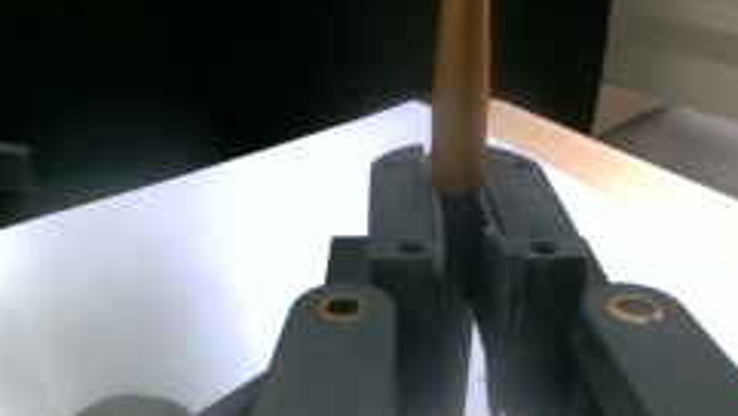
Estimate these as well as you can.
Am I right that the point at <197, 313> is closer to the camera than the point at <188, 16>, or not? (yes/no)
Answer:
yes
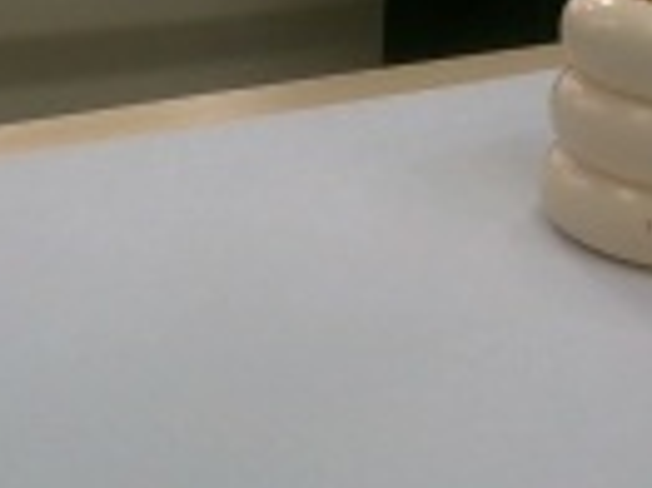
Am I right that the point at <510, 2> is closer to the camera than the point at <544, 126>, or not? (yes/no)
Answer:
no
